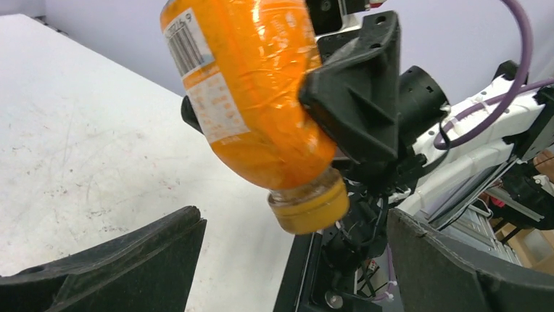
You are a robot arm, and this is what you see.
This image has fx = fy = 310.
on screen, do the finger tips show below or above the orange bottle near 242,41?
below
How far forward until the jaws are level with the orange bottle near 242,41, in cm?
3 centimetres
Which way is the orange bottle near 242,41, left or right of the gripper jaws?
left
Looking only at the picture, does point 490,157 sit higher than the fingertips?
yes
